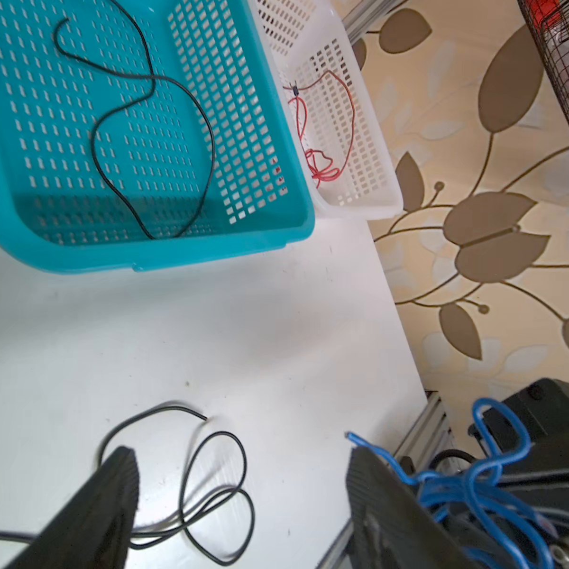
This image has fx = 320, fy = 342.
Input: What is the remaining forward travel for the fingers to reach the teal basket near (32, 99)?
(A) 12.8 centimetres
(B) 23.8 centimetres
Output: (B) 23.8 centimetres
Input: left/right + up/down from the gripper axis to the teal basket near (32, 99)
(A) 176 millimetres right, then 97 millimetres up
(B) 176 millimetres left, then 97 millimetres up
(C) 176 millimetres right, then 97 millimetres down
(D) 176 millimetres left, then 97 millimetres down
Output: (B) 176 millimetres left, then 97 millimetres up
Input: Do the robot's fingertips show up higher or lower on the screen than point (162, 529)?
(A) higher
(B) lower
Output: (A) higher
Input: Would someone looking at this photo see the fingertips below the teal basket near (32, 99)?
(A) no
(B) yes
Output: (B) yes
